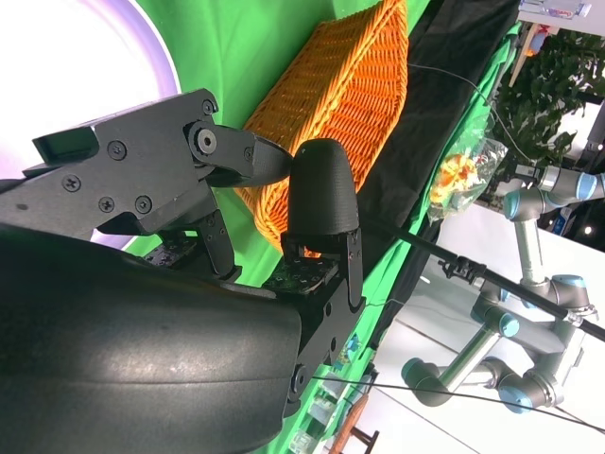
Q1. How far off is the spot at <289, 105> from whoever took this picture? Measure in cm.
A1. The camera sees the spot at <289, 105> at a depth of 36.2 centimetres.

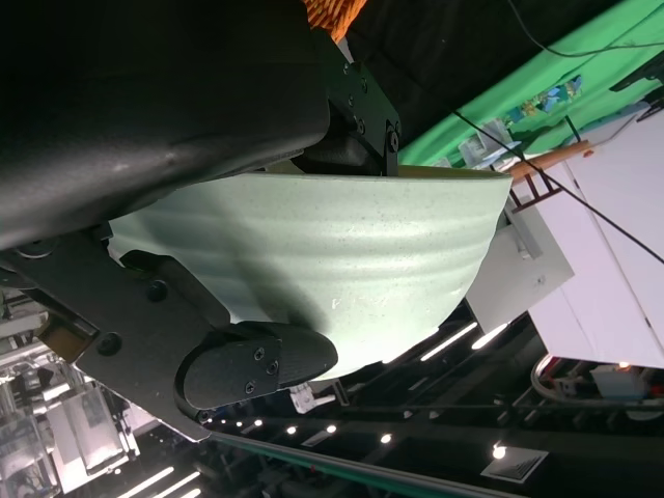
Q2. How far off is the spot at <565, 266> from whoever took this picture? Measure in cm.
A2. The camera sees the spot at <565, 266> at a depth of 147.7 centimetres.

